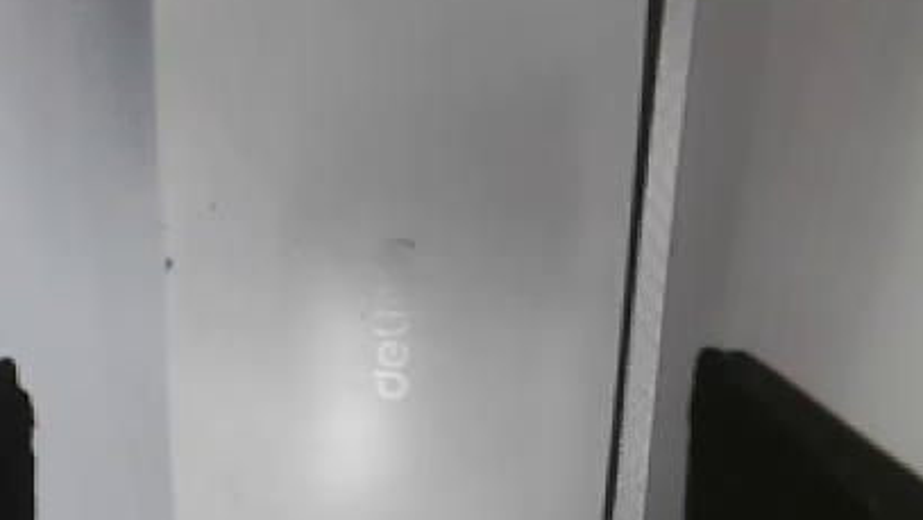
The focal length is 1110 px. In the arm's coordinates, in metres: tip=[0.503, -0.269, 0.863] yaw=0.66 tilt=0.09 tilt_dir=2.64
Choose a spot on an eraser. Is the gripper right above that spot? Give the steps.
Eraser: pixel (393, 239)
Where the gripper would land: (359, 280)
Offset right in the image ≈ 0.004 m
Offset up in the image ≈ 0.006 m
Image right, in the arm's axes = (cos(yaw), sin(yaw)) = (cos(0.66), sin(0.66)) = (0.790, 0.613)
Image up, in the arm's axes = (-sin(yaw), cos(yaw)) = (-0.613, 0.790)
Move = offset right * image right + offset up * image up = 0.004 * (0.790, 0.613) + 0.006 * (-0.613, 0.790) = (-0.001, 0.007) m
Goal = tip + move = (0.503, -0.269) + (-0.001, 0.007) = (0.502, -0.262) m
Distance to move = sqrt((-0.001)^2 + 0.007^2) = 0.007 m
Lined up (within 0.02 m)? 0.007 < 0.02, so yes
